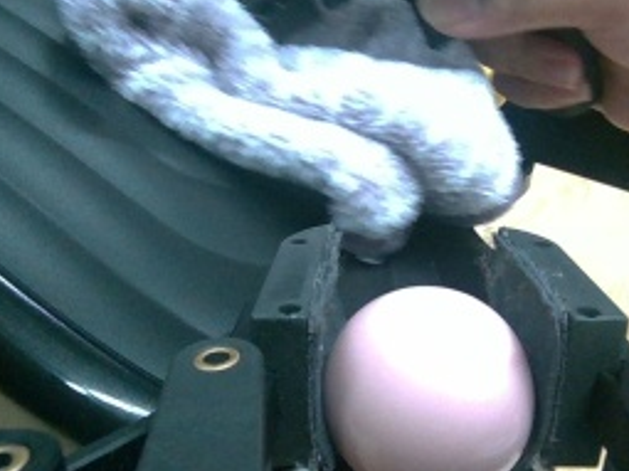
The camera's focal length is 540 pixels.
<question>Please compute the straight-line distance between the cloth @ x=312, y=97 and pixel x=356, y=102.</question>
<answer>Roughly 1.4 cm in a straight line.</answer>
<question>Judging by depth only, is pixel x=356, y=102 nearer to the viewer than pixel x=543, y=168?</question>
<answer>Yes</answer>
<question>For this image, determine the depth of the cloth @ x=312, y=97.</question>
<answer>It's 16.9 cm away.</answer>
<question>Estimate the real-world distance between pixel x=418, y=119 and pixel x=287, y=161.</question>
<answer>About 4.3 cm, straight-line.</answer>
<question>Find the distance between pixel x=287, y=161 and the camera.</question>
<answer>Around 16.9 cm.</answer>
<question>Tell me if pixel x=427, y=344 is farther away than pixel x=418, y=119.</question>
<answer>No</answer>
<question>Could you work out the distance between pixel x=427, y=344 and pixel x=578, y=25?</question>
<answer>I get 13.8 cm.</answer>
